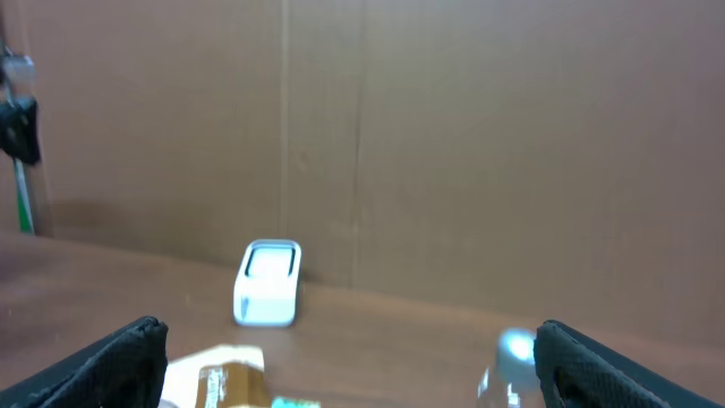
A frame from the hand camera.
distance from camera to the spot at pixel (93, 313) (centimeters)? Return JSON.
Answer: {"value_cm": 54.5}
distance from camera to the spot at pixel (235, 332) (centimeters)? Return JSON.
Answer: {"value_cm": 51.7}
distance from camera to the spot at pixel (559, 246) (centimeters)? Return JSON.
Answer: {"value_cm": 56.5}
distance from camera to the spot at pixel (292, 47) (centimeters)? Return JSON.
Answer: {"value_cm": 61.5}
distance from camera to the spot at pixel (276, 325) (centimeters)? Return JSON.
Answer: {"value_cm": 53.6}
